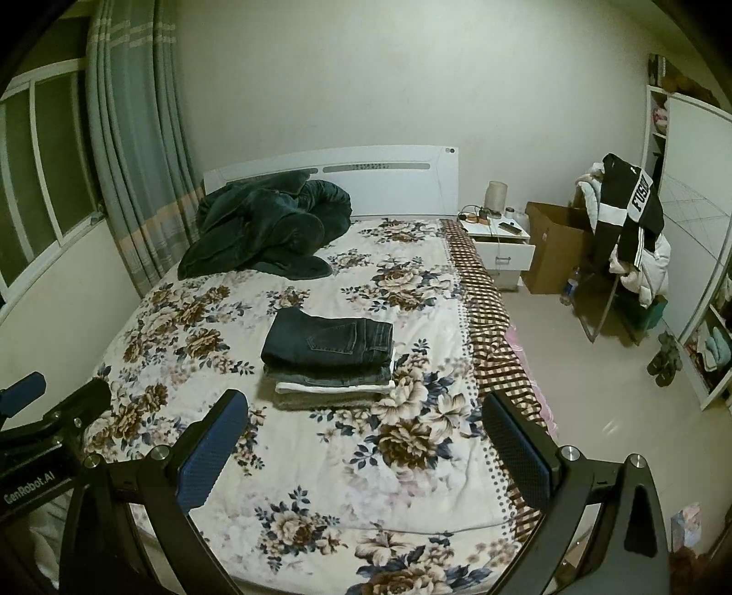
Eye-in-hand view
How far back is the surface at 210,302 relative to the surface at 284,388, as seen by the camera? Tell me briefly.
Just about 52cm.
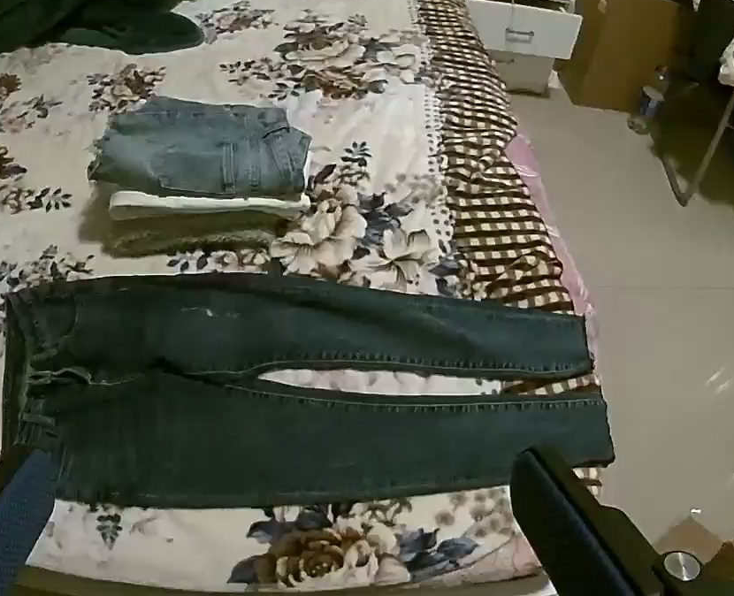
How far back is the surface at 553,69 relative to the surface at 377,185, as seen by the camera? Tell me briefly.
Just about 130cm.
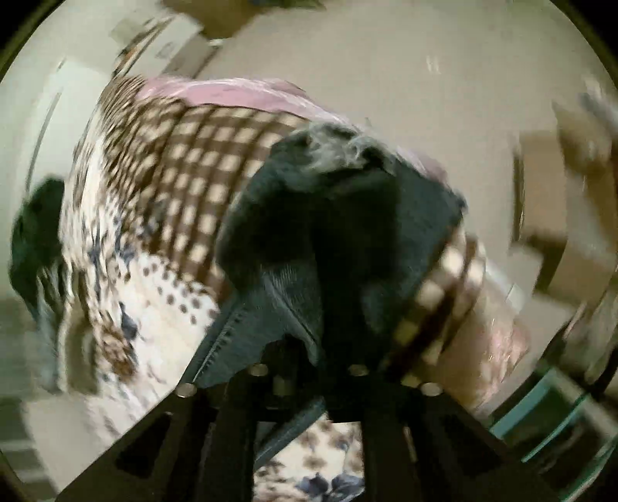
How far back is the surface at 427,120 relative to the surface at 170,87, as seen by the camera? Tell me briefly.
Just about 30cm.
